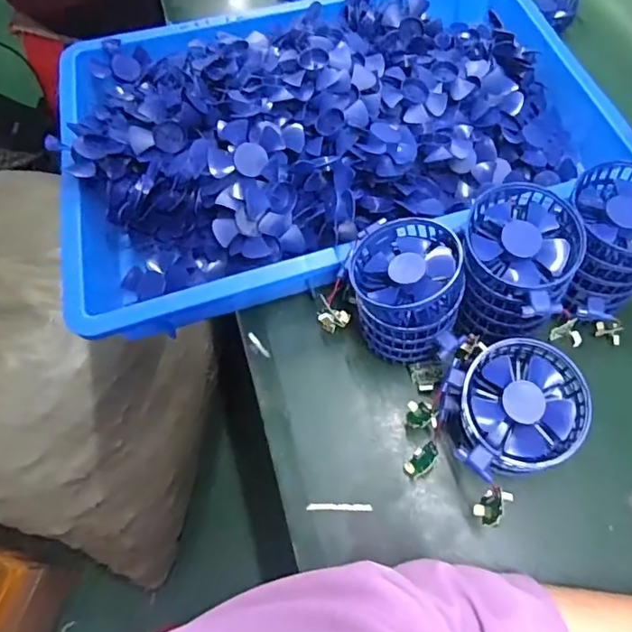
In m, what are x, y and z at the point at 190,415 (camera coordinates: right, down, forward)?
(-0.234, 0.184, 1.060)

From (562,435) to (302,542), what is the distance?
23.0 cm

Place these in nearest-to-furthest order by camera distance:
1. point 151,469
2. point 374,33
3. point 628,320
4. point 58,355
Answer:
point 628,320 → point 374,33 → point 58,355 → point 151,469

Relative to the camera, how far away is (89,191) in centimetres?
50.7

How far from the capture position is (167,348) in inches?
38.12

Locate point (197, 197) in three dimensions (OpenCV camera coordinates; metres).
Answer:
(-0.113, -0.118, 0.500)

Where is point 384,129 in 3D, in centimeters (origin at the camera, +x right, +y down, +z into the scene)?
(6.6, -18.0, 46.4)

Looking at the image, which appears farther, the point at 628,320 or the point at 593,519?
the point at 628,320

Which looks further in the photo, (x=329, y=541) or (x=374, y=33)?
(x=374, y=33)

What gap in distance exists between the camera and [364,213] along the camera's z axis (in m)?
0.496

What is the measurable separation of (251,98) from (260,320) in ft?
0.713

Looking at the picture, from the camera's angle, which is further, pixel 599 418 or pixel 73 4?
pixel 73 4

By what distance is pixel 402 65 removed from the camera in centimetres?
51.8

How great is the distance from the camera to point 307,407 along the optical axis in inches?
19.36

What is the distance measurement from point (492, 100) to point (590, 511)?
1.322 ft

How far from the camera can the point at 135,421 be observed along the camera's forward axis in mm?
972

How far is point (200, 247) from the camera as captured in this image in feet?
1.725

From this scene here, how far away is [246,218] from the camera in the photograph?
0.482 meters

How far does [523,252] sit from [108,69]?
0.494 meters

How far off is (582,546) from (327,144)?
418 mm

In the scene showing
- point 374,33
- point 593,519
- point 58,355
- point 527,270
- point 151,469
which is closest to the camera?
point 527,270

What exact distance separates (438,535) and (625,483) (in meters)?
0.171

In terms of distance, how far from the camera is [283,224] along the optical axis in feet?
1.602
